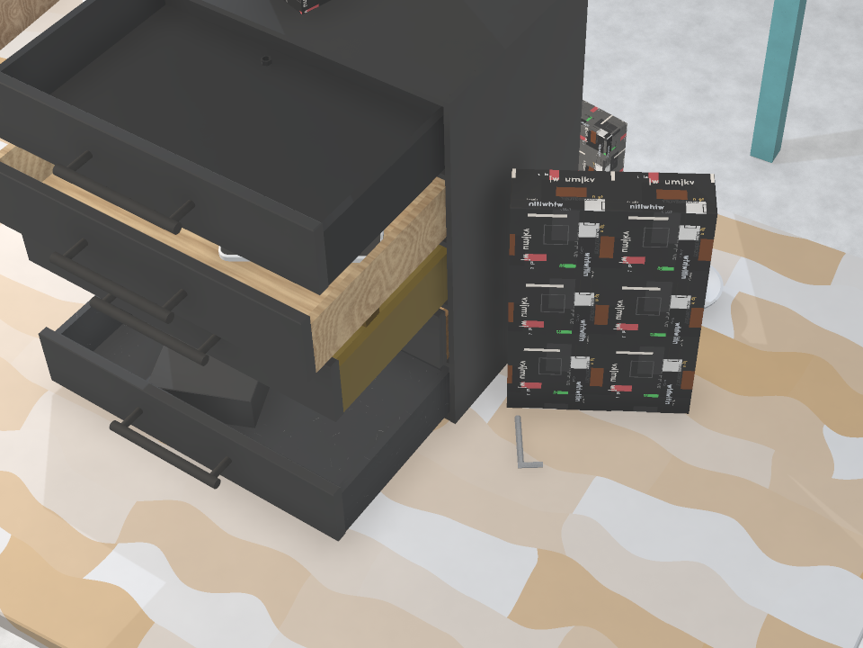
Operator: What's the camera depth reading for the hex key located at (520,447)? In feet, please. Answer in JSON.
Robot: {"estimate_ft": 5.5}
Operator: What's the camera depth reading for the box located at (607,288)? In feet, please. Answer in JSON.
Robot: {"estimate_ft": 5.2}
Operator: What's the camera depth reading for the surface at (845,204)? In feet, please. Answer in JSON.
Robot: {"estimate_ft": 10.7}
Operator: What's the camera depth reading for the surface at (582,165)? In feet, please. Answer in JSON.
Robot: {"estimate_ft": 5.9}
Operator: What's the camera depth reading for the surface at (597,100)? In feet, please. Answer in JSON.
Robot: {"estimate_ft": 11.5}
